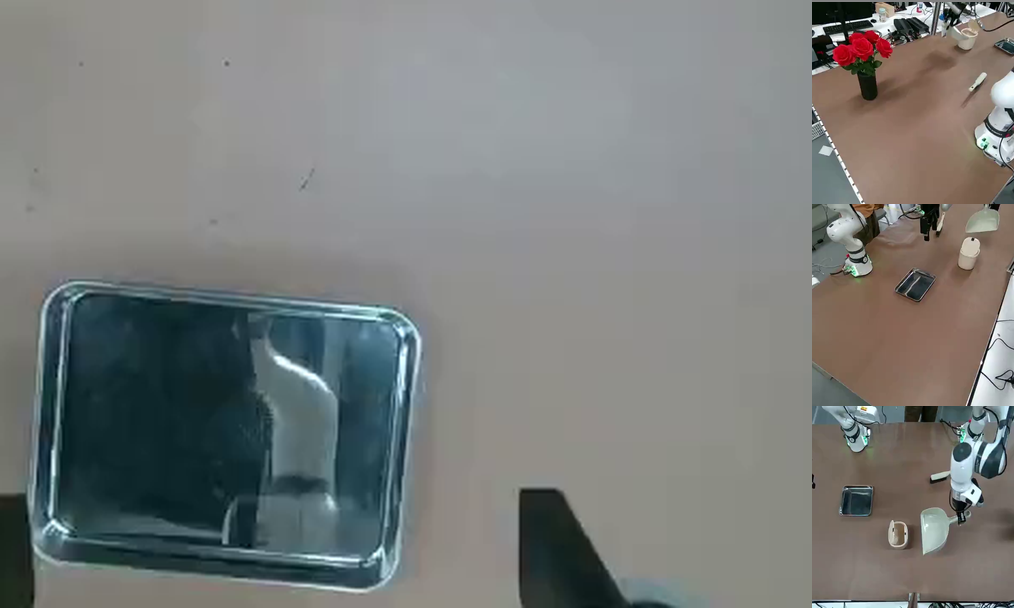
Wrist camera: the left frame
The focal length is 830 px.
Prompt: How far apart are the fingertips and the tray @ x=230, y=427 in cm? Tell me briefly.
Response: The fingertips are 44.6 cm from the tray @ x=230, y=427.

